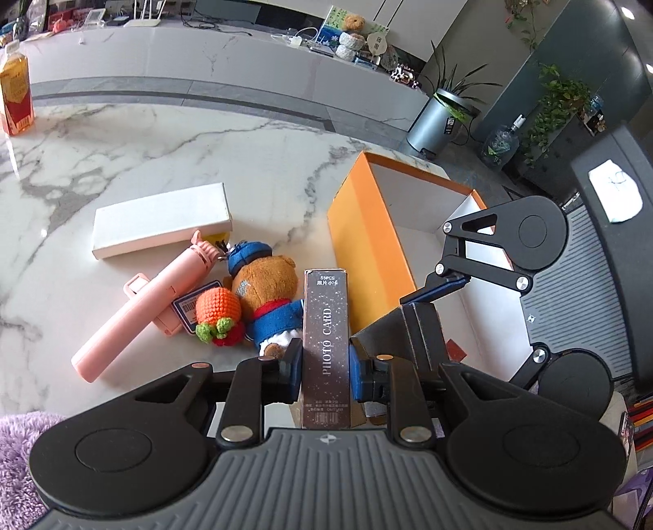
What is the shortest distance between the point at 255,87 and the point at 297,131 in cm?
124.3

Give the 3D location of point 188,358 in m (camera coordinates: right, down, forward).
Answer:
(-0.132, 0.082, 0.259)

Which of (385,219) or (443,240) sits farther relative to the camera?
(443,240)

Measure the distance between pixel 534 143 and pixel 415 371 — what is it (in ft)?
9.586

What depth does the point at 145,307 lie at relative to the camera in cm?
23.4

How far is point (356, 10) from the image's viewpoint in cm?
131.9

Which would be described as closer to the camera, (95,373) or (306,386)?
(306,386)

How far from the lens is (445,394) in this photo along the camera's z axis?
0.273ft

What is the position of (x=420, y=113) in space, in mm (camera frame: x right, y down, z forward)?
(599, -1029, 1729)

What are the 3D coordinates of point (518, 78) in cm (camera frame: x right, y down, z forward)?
(151.4, -154.8, 171.5)

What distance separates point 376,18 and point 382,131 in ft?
2.551

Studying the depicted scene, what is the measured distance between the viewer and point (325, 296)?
0.157 m

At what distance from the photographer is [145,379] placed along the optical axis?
230 mm

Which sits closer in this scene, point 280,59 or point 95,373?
point 95,373

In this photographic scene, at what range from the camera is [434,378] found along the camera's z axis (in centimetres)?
9.1

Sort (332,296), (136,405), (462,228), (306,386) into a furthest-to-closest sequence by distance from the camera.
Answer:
(462,228), (332,296), (306,386), (136,405)

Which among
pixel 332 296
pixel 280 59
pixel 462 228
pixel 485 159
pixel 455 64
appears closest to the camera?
pixel 332 296

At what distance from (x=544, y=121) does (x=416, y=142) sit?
140.8 centimetres

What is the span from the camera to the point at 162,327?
9.92 inches

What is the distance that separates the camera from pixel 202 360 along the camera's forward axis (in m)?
0.263

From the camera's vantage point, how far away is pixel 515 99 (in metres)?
1.896

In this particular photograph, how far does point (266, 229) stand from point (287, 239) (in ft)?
0.100

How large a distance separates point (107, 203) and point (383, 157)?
36.5cm
